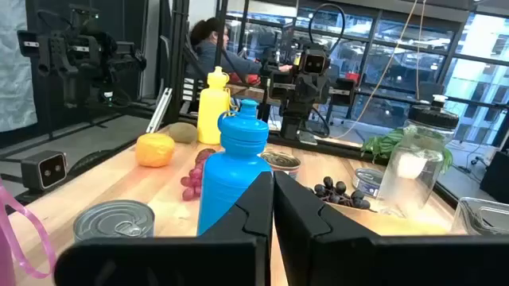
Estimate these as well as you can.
Give the depth of the orange-yellow fruit at x=154, y=143 relative to the camera. Answer in centimeters.

around 49.2 centimetres

How big is the sideways gap from the hand to the blue bottle at x=234, y=166, and which way (centimeters)?

2.7 centimetres left

What's the left-right, up-down, front-back correction to get the jaws on the can at x=117, y=218 (centimeters)?

17.4 centimetres left, 14.1 centimetres down, 16.0 centimetres forward

How deep is the blue bottle at x=234, y=166 relative to the fingertips, in the gripper's pointing direction (centimeters)?

around 10.4 centimetres

